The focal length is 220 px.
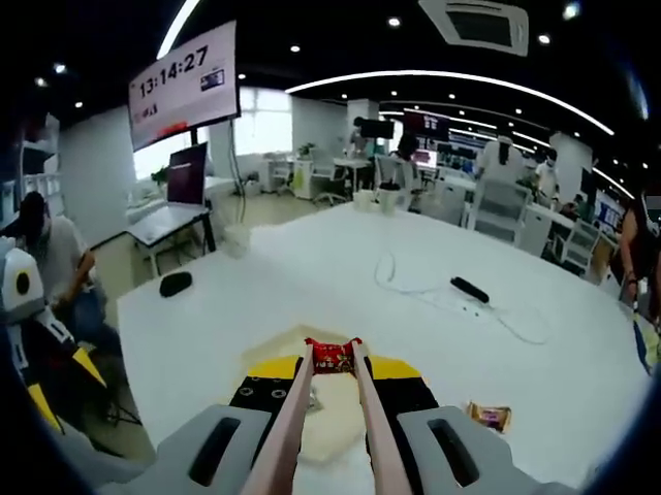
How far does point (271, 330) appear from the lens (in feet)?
1.221

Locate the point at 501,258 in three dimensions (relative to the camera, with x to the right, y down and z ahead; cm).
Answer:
(61.8, 1.0, 63.5)

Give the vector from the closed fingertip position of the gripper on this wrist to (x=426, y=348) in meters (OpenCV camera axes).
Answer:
(0.152, 0.108, 0.210)

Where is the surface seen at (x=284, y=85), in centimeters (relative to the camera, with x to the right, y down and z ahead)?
(-118.0, -410.5, 397.3)

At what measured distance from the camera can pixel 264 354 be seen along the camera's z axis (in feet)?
1.006

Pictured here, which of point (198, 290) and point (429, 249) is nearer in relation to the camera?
point (198, 290)

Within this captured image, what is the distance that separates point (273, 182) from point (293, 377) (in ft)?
15.599

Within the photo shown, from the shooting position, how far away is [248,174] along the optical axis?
442.6 cm

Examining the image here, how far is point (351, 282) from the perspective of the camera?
513mm

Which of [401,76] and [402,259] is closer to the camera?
[402,259]

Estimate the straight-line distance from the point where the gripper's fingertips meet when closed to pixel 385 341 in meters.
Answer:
0.261

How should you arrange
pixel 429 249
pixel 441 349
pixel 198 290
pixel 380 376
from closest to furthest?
1. pixel 380 376
2. pixel 441 349
3. pixel 198 290
4. pixel 429 249

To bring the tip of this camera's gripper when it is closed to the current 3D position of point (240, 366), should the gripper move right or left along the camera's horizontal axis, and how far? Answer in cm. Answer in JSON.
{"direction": "left", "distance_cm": 16.1}

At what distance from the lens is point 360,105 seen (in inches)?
197.65

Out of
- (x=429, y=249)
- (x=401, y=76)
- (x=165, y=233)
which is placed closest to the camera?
(x=165, y=233)

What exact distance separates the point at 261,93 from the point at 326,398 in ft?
18.341

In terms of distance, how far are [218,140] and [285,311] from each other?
4582mm

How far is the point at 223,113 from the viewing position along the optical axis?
0.476 metres

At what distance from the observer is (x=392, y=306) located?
1.433 ft

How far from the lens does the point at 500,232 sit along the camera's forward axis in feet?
4.519

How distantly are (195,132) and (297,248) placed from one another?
24.41 inches

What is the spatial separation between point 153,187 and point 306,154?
2832mm

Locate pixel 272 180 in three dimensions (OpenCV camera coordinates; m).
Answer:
(-1.308, -1.593, 4.339)

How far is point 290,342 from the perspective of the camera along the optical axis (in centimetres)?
33.6

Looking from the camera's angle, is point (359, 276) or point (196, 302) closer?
point (196, 302)

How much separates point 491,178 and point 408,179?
77.6 cm

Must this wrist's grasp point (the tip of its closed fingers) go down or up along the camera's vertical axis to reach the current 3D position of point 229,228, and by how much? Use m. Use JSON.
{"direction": "up", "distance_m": 0.136}
